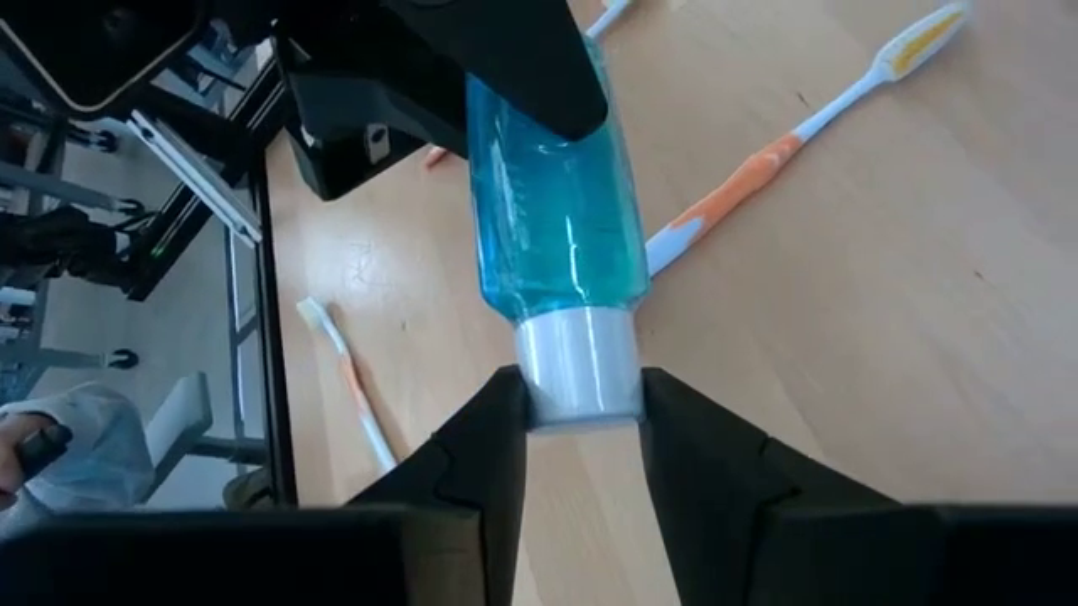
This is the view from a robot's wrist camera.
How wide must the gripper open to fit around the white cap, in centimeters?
2.1
